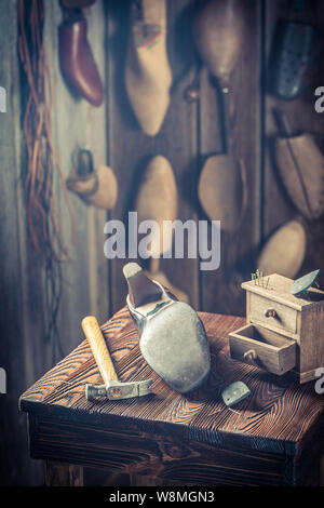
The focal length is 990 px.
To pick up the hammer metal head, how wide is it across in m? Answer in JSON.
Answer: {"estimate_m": 0.03}
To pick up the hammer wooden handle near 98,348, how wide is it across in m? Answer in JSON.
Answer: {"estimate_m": 0.03}
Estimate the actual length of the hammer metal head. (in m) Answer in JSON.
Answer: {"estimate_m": 0.11}
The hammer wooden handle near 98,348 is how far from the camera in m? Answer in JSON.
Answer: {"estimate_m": 1.76}
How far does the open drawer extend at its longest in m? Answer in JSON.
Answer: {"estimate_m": 0.12}
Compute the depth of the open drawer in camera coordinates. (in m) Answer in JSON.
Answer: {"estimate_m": 1.65}
